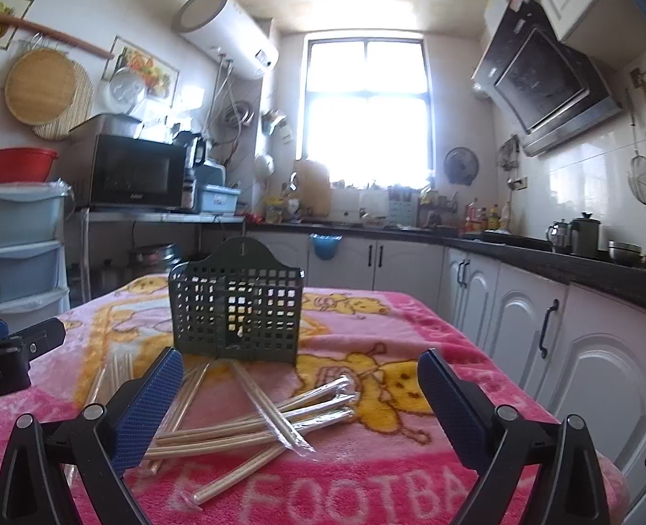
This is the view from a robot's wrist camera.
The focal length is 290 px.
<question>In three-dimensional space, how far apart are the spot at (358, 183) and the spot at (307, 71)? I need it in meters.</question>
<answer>My estimate is 1.254 meters.</answer>
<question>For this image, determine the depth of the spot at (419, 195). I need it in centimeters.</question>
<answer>210.1 centimeters from the camera.</answer>
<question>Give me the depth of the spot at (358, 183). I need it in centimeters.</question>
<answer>Approximately 227.5 centimeters.</answer>
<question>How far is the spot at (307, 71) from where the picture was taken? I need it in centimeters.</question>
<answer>It's 229.8 centimeters away.</answer>
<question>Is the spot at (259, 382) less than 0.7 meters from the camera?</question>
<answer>Yes</answer>
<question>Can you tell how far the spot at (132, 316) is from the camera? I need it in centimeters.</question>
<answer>Depth: 45.5 centimeters.</answer>
